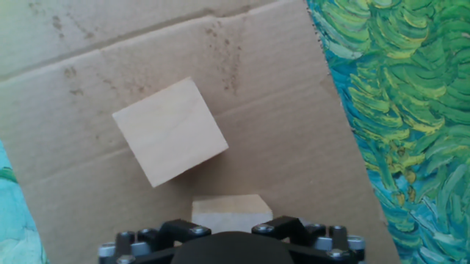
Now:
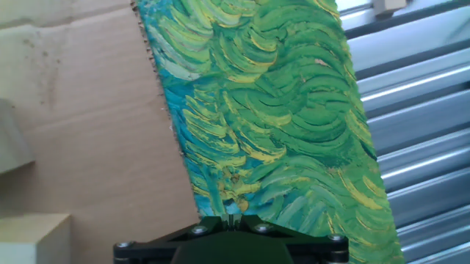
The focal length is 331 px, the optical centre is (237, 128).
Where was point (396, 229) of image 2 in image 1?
out of view
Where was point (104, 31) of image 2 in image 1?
[278, 18]
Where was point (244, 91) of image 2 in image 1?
[402, 66]
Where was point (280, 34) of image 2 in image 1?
[429, 12]
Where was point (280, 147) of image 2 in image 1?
[439, 118]
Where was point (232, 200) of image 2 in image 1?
[400, 173]
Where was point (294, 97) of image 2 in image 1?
[447, 70]
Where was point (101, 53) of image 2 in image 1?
[276, 38]
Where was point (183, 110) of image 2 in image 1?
[349, 88]
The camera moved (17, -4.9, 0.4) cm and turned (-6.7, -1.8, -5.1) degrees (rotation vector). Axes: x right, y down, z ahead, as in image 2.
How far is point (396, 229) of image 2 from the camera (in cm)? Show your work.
Match in image 1: out of view, so can't triangulate
Depth ≈ 33.8 cm
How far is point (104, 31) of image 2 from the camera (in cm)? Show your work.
Match in image 1: (278, 18)
Lens distortion: small
With the camera's turn undone = (278, 18) rotated by (6.7, 1.8, 5.1) degrees = (303, -23)
Shift in x = 303 - 104 = 199 px
Pixels from centre = 303 - 237 = 66 px
Depth = (focal length × move right - pixels from centre × move ahead) / shift = (331 × 17 - 66 × 0.4) / 199 = (5627 - 26.4) / 199 = 5600.6 / 199 = 28.1 cm
